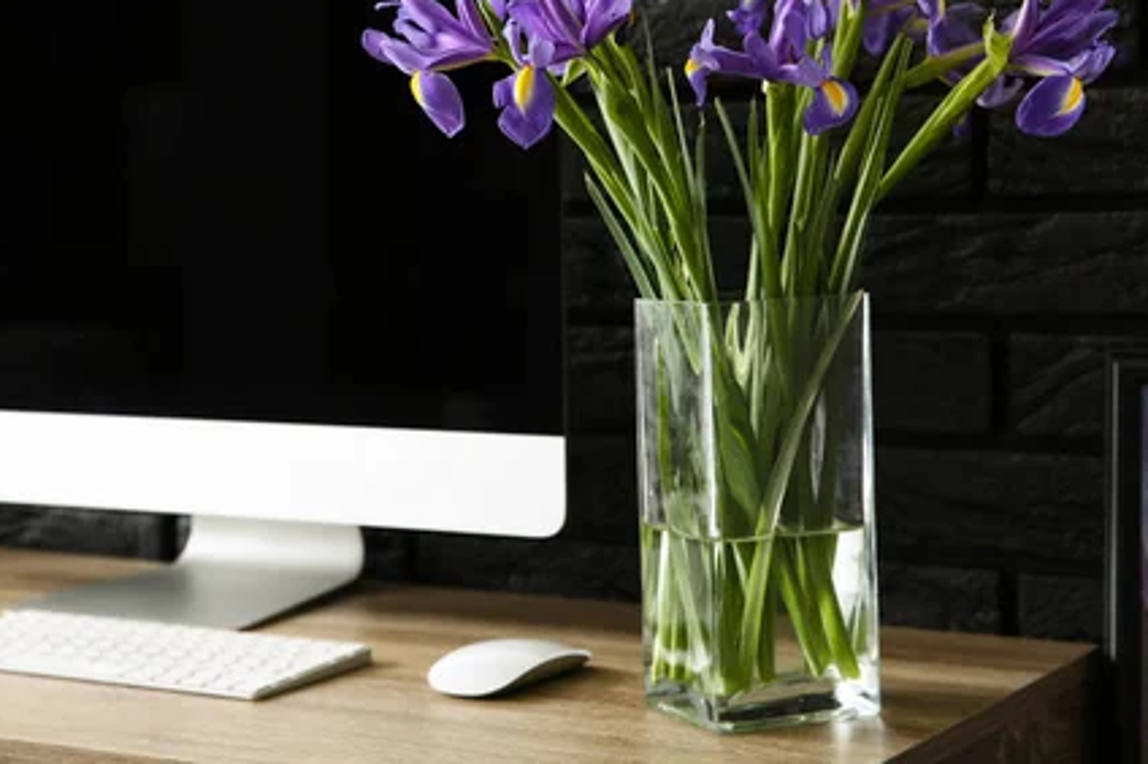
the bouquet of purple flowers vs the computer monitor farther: the computer monitor
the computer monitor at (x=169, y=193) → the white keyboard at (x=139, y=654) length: 0.28 meters
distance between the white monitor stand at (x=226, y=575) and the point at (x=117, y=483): 0.10 meters
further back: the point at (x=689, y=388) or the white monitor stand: the white monitor stand
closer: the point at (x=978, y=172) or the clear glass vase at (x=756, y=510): the clear glass vase at (x=756, y=510)
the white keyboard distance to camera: 1.69 meters
